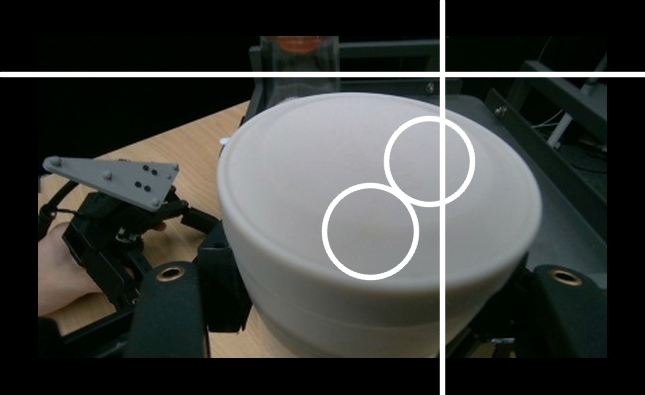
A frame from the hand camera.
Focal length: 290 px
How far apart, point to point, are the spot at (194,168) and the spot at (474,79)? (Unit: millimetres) Approx. 2075 mm
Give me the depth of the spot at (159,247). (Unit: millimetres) Approx. 270 mm
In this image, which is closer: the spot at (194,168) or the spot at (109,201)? The spot at (109,201)
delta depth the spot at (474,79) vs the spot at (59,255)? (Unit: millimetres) Approx. 1703 mm
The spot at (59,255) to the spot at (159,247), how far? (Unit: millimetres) Approx. 70 mm
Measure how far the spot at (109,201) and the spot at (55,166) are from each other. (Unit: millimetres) Approx. 44 mm
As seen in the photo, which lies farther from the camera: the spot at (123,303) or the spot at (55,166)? The spot at (123,303)
